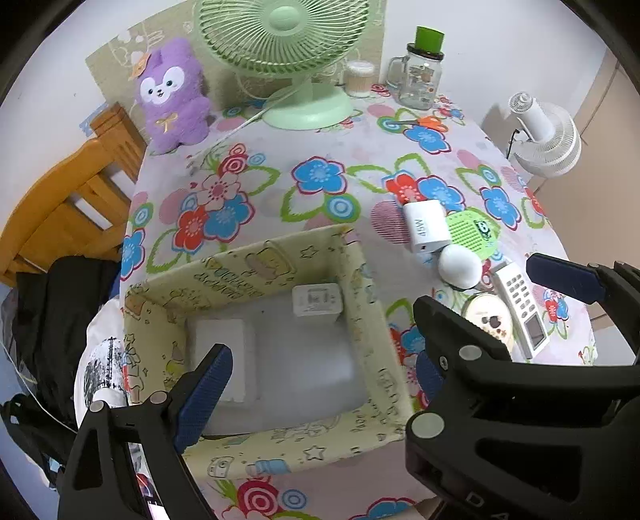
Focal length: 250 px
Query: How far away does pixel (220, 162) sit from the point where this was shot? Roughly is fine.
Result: Around 34 centimeters.
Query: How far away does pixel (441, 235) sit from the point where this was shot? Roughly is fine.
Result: Around 25 centimeters.
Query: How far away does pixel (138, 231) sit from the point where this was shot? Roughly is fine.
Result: Around 30 centimeters.
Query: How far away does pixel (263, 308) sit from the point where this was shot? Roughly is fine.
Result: Around 25 centimeters.
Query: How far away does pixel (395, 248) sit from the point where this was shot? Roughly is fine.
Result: Around 28 centimeters.
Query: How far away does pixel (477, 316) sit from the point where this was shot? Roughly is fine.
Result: Around 24 centimeters.
